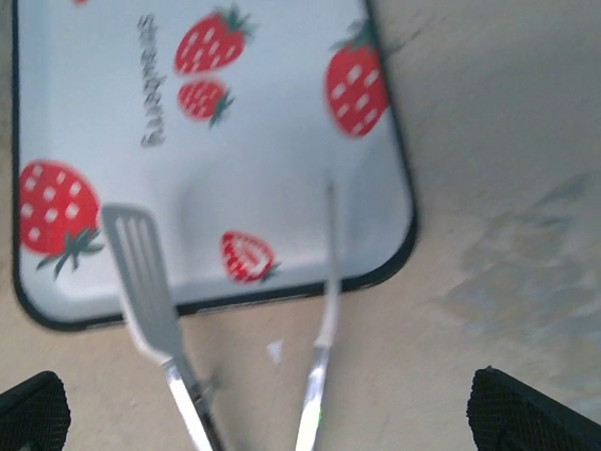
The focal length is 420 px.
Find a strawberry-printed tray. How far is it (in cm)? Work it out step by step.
Position in the image: (212, 114)
Edges: (15, 164), (404, 164)
Apparent size = 404 − 15 = 389 px
Real size ≈ 27.3 cm
Distance = focal length × real size / apparent size = 420 × 27.3 / 389 = 29.5 cm
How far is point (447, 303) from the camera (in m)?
0.246
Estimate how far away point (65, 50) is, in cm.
32.4
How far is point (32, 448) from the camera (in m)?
0.081
